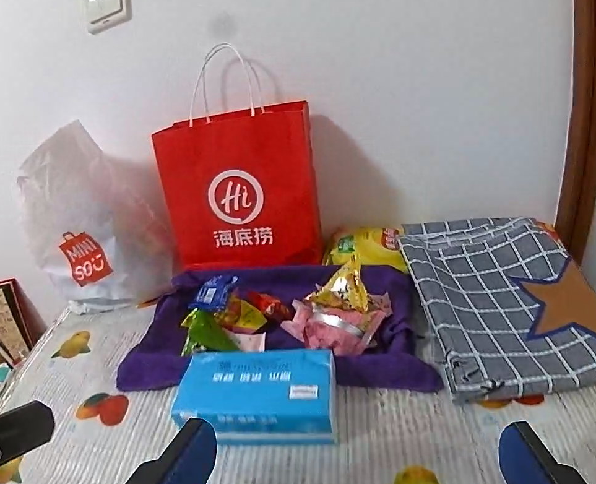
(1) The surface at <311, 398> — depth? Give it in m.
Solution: 0.313 meters
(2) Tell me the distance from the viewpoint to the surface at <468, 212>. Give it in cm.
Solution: 64.0 centimeters
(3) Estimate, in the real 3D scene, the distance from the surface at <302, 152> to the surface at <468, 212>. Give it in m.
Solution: 0.332 meters
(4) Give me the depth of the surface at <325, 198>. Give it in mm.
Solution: 657 millimeters
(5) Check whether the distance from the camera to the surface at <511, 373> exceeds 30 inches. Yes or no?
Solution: No
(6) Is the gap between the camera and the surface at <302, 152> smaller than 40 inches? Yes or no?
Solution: Yes
